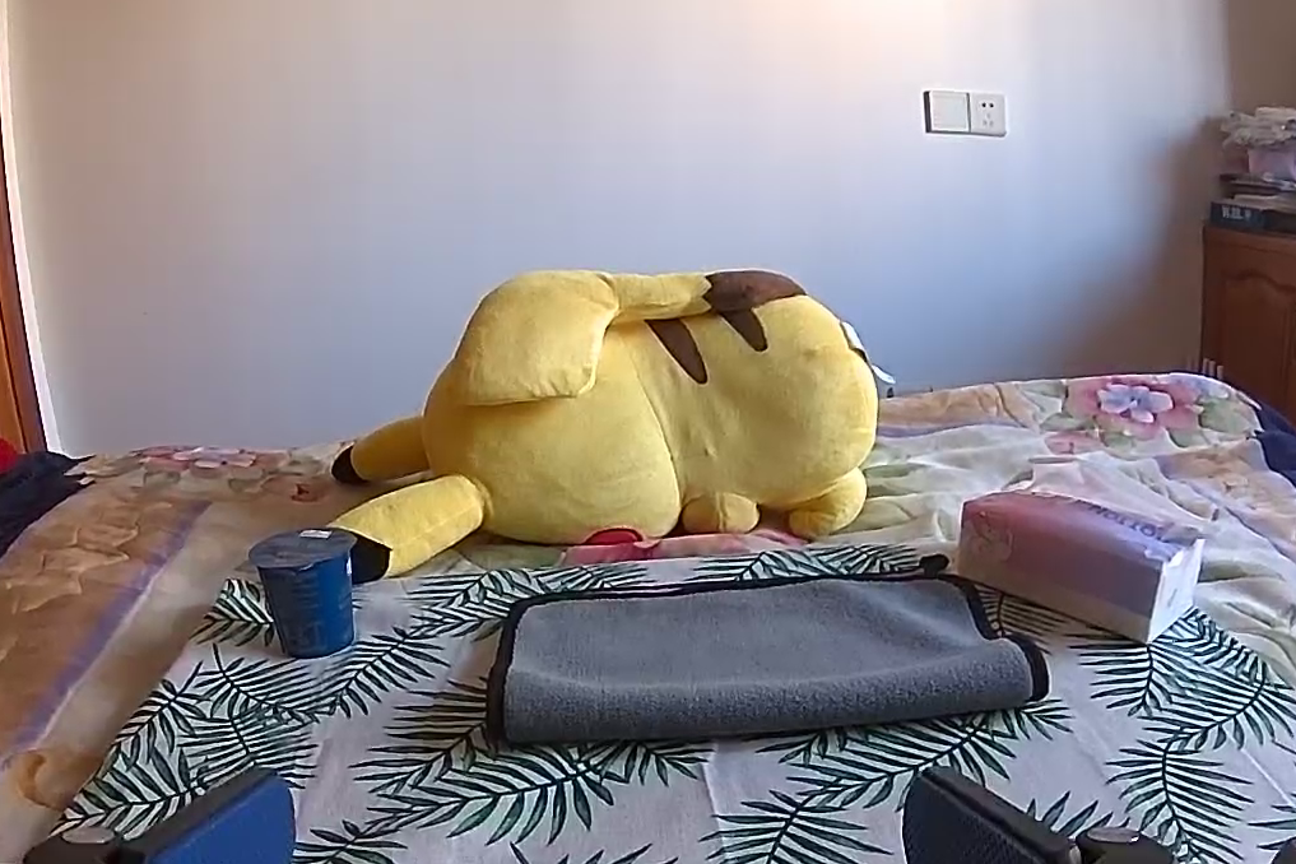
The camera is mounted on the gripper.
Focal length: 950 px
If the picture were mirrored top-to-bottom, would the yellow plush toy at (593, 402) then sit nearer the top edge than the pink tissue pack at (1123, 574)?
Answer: no
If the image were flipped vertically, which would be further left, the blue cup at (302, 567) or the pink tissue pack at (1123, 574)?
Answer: the blue cup
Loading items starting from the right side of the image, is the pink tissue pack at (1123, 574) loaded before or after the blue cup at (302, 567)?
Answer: before
